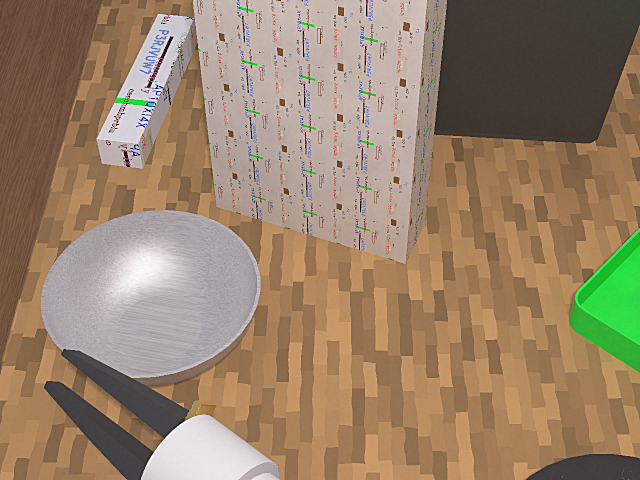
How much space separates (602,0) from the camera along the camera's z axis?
0.875 meters

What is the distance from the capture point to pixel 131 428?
2.732 feet

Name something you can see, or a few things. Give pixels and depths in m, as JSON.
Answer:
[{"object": "box", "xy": [147, 92], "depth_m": 1.070}]

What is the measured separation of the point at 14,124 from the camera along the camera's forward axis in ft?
7.275

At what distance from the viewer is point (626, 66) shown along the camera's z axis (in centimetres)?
115.1

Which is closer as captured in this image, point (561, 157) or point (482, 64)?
point (482, 64)

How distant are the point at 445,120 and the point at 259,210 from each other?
0.220 m

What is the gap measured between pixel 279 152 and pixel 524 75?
0.824ft

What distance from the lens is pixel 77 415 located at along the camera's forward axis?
0.719m

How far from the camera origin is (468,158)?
1.049 meters

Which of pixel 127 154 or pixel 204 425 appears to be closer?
pixel 204 425

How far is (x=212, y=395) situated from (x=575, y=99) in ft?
1.493

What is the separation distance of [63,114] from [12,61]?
9.54 inches

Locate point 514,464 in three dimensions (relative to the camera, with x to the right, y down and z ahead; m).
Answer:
(0.153, 0.177, 0.808)

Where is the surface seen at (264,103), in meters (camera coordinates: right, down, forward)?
(-0.048, -0.117, 0.878)

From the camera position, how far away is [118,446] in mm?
697

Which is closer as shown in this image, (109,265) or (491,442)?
(491,442)

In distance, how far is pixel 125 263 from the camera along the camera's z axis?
0.927 m
